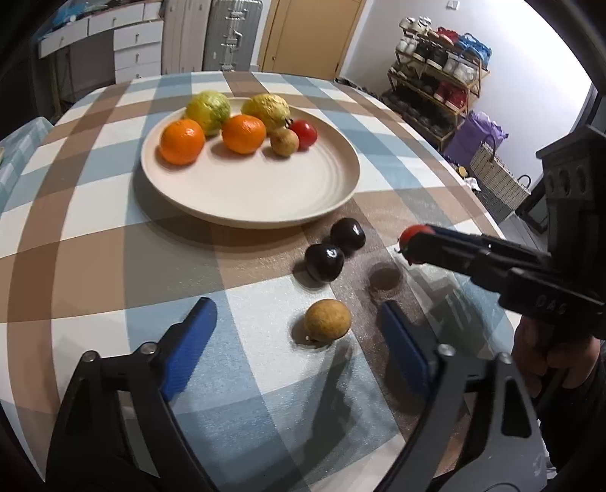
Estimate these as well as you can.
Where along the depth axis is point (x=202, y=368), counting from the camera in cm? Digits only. 11.4
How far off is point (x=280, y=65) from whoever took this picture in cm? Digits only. 215.4
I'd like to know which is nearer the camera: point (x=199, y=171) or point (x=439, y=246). point (x=439, y=246)
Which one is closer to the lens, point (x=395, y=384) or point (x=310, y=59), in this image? point (x=395, y=384)
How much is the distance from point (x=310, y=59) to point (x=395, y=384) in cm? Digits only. 304.5
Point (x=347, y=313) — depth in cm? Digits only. 13.6
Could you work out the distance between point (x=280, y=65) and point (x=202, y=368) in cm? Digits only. 289.7
